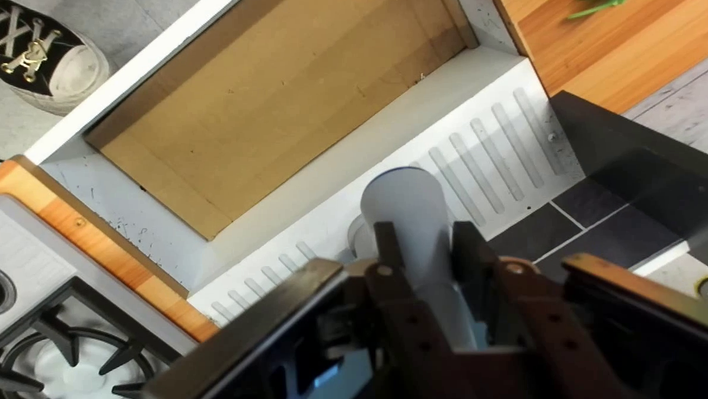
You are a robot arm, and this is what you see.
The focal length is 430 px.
The z-distance from the camera to the cardboard at column 273, row 114 is 0.40 m.
The distance from the camera to the surface at column 679, row 159 is 0.22 m.
The real-world distance between the surface at column 679, row 159 and the cardboard at column 273, row 114 is approximately 0.31 m.
Going straight from the surface at column 231, row 288 to the surface at column 488, row 364 covers 0.31 m.
The extra depth of the surface at column 193, row 224 over the surface at column 56, row 383 is 0.07 m.
The surface at column 231, row 288 is at a depth of 0.36 m.
Judging by eye, the surface at column 107, row 88 is 0.30 m from the camera.
The image puts the surface at column 552, row 298 at a depth of 0.10 m.
